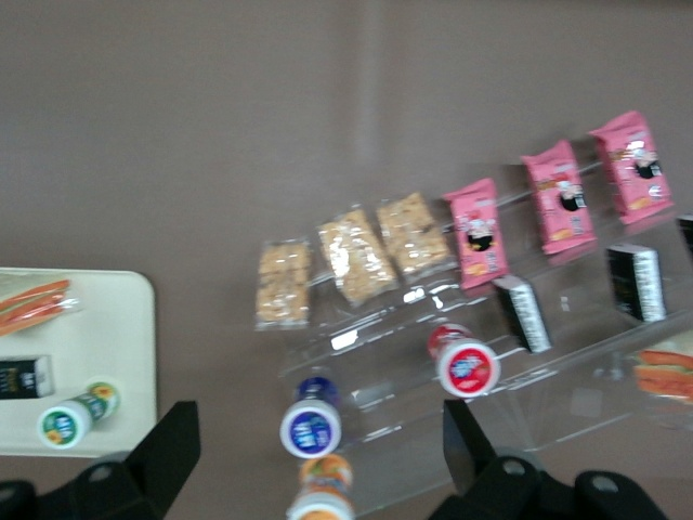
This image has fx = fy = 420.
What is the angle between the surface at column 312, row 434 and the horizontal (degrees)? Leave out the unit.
3

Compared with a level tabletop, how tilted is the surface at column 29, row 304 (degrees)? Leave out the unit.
69

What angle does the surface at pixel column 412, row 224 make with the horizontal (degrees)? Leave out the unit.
21

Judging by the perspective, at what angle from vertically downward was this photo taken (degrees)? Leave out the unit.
5

